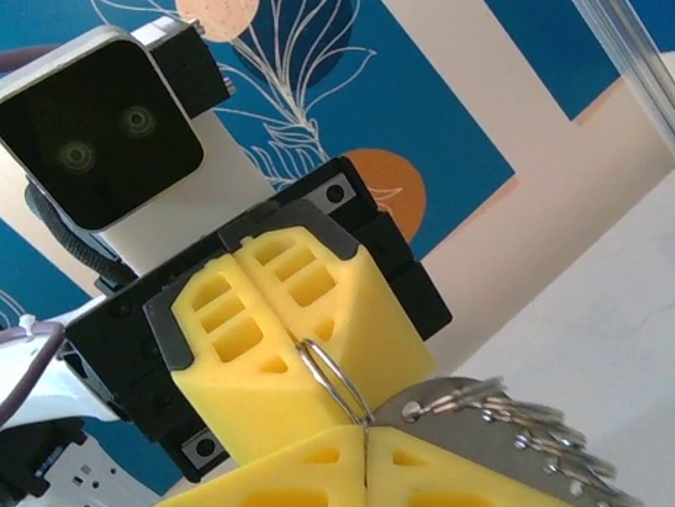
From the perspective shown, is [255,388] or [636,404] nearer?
[255,388]

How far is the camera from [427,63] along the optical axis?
0.753 m

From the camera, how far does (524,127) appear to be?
793 millimetres

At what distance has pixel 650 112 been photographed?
0.813 metres

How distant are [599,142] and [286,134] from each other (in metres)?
0.454

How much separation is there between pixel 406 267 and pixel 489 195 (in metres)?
0.654

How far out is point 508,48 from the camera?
2.509 feet

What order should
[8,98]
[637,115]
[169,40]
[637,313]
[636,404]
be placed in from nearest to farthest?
1. [8,98]
2. [169,40]
3. [636,404]
4. [637,313]
5. [637,115]

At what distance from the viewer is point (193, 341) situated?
129 mm

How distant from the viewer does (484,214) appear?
812 mm

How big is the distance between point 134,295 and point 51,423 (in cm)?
36.7

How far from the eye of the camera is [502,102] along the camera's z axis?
780 millimetres

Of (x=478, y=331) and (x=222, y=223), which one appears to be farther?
(x=478, y=331)

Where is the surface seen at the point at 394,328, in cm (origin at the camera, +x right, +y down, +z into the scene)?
(1.2, 1.6, 12.4)

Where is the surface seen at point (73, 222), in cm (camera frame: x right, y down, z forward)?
(-7.0, -0.8, 15.4)

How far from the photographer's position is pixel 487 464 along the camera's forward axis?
98mm

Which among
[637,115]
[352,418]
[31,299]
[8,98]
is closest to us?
[352,418]

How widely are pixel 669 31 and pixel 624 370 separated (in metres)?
0.451

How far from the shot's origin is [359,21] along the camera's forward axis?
2.391 ft

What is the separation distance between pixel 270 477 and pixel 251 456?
0.047 meters

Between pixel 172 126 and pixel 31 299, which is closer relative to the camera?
pixel 172 126

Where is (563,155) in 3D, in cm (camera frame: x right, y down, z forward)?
(32.7, -14.2, 81.2)

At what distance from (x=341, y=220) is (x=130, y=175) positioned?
6.7 cm
